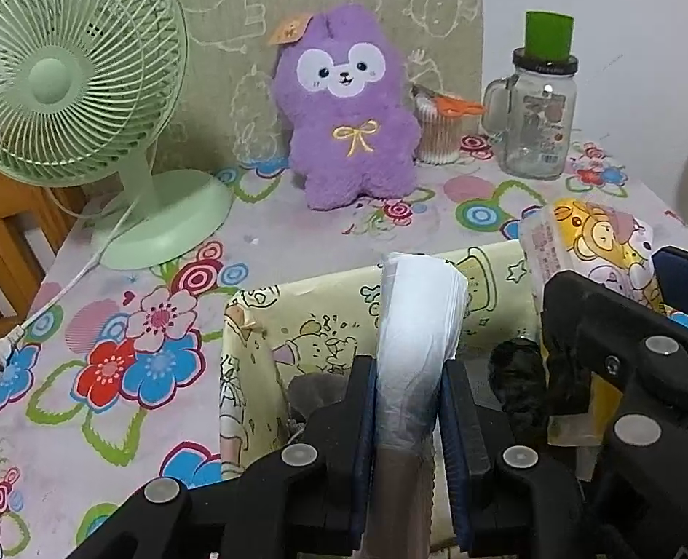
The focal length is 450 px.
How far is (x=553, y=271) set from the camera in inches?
4.64

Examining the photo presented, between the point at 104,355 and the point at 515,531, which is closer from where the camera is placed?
the point at 515,531

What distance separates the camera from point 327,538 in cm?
6.8

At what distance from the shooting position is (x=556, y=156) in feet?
1.424

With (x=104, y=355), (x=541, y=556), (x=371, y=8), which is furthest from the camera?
(x=371, y=8)

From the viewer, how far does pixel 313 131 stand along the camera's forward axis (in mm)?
423

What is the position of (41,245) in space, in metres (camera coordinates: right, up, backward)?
(-0.471, 0.044, -0.575)

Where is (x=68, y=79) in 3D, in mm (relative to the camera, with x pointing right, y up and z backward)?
(-204, 137, -253)

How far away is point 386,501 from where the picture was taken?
0.096m

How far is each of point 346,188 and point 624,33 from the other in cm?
46.9

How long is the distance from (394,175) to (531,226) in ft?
1.067

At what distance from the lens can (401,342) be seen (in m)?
0.113

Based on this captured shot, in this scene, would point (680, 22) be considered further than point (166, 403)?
Yes

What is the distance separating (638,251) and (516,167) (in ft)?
1.218

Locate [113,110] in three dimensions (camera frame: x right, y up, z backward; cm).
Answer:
(-17.8, 12.3, -28.8)

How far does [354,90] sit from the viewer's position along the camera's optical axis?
16.16 inches

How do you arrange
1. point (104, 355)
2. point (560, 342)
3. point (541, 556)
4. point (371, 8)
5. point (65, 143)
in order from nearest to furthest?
point (541, 556) → point (560, 342) → point (65, 143) → point (104, 355) → point (371, 8)

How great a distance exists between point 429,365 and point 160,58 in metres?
0.305

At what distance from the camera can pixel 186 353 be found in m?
0.331

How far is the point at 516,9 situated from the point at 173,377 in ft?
1.802

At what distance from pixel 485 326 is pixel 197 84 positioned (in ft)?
1.423

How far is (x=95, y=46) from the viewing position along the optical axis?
25.1cm

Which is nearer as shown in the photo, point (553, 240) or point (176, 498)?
point (176, 498)
